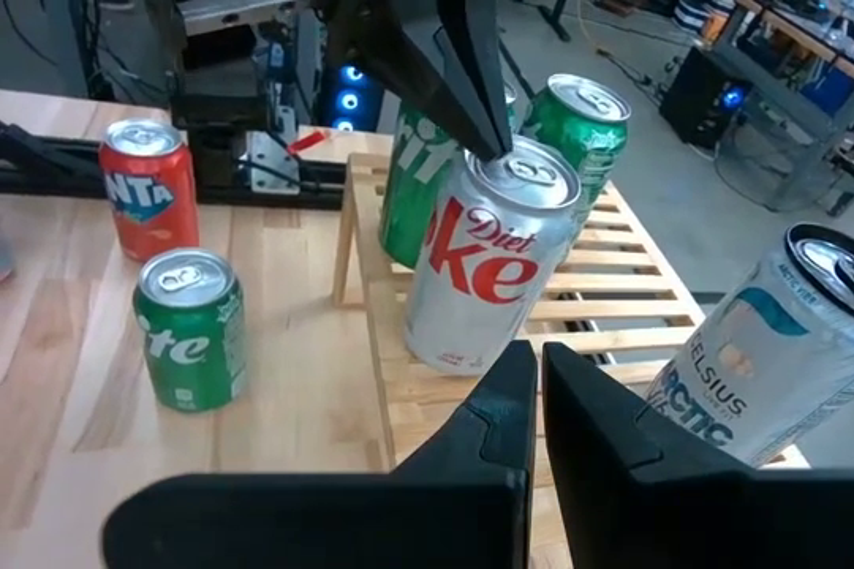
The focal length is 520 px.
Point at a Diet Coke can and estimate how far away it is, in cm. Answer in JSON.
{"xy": [500, 234], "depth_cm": 21.3}
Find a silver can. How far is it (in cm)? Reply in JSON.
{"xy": [827, 316], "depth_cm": 16.1}
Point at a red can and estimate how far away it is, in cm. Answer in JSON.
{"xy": [146, 160], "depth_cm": 40.7}
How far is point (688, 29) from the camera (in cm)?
521.5
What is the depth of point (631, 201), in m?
2.578
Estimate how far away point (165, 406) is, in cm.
39.2
